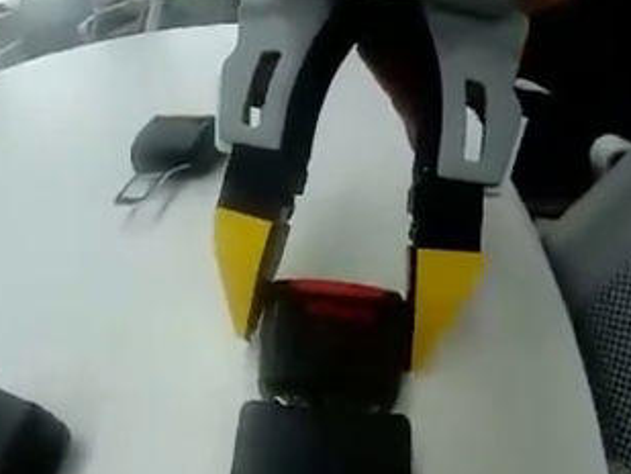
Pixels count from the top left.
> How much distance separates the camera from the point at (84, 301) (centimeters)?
It's roughly 18.1 centimeters from the lens.
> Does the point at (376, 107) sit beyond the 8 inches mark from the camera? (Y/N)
Y
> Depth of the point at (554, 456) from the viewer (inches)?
5.2 inches.
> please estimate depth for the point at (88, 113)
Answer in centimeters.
Looks like 35.2 centimeters.
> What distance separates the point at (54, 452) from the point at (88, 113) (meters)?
Looks like 0.323 meters.
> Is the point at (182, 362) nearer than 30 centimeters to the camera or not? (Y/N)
Y
